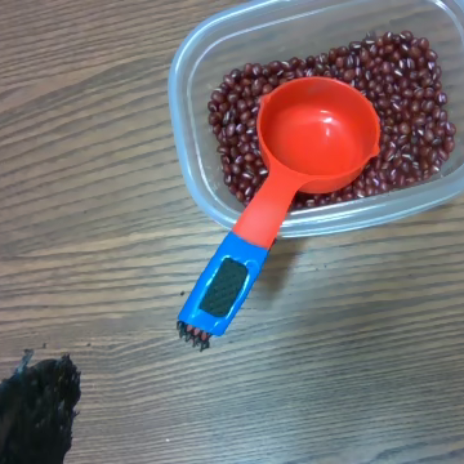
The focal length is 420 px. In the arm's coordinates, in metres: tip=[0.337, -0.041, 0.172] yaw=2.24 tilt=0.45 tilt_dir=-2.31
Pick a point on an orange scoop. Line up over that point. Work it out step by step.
Orange scoop: at (316, 133)
Where the gripper would land: (306, 288)
Offset right in the image ~ 0.007 m
Offset up in the image ~ 0.094 m
Image right, in the arm's axes = (cos(yaw), sin(yaw)) = (cos(2.24), sin(2.24)) = (-0.620, 0.784)
Image up, in the arm's axes = (-sin(yaw), cos(yaw)) = (-0.784, -0.620)
Move = offset right * image right + offset up * image up = 0.007 * (-0.620, 0.784) + 0.094 * (-0.784, -0.620) = (-0.078, -0.053) m
Goal = tip + move = (0.337, -0.041) + (-0.078, -0.053) = (0.259, -0.094) m
Length of the move = sqrt((-0.078)**2 + (-0.053)**2) = 0.094 m
Already lined up (within 0.02 m)? 0.094 >= 0.02, so no
